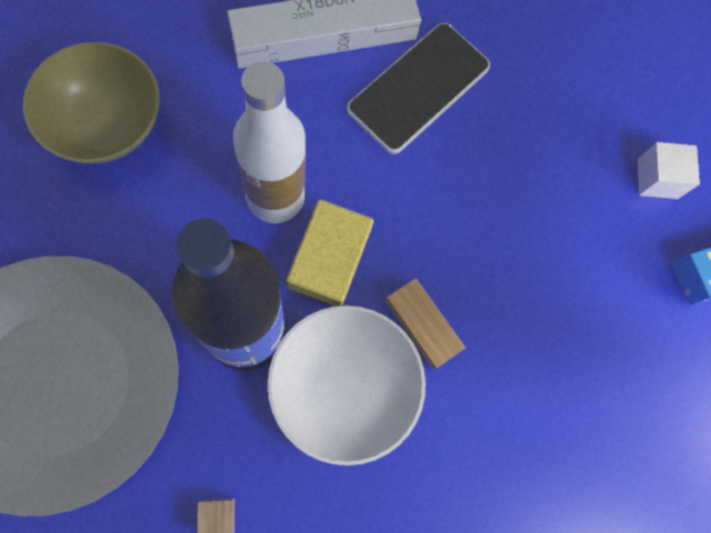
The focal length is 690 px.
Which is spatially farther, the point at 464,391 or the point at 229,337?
the point at 464,391

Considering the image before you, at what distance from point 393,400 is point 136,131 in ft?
1.237

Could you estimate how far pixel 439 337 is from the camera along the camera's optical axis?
670 mm

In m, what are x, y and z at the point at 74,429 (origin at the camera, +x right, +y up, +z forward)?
(-0.258, -0.150, 0.637)

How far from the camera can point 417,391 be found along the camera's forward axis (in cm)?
64.4

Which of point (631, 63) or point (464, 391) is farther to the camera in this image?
point (631, 63)

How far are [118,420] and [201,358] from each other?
93 millimetres

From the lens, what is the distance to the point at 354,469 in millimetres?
651

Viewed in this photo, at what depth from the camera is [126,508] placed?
2.058ft

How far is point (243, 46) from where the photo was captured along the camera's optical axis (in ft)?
2.341

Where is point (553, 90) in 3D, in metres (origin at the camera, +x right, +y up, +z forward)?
(0.220, 0.195, 0.770)

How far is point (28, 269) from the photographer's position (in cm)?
65.4

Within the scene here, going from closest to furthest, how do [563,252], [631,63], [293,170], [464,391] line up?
[293,170], [464,391], [563,252], [631,63]

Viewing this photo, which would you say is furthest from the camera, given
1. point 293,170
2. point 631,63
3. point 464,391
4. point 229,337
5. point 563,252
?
point 631,63

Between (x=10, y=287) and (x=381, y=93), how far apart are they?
0.418 meters

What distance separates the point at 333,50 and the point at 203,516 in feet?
1.610

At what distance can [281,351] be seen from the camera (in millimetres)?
640

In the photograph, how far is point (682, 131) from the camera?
76.8 cm

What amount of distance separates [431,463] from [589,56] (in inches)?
19.03

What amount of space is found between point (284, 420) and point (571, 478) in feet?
0.919

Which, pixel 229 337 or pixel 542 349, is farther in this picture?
pixel 542 349

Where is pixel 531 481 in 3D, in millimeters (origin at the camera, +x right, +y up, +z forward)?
(168, -205, 660)

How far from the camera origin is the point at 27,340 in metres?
0.655
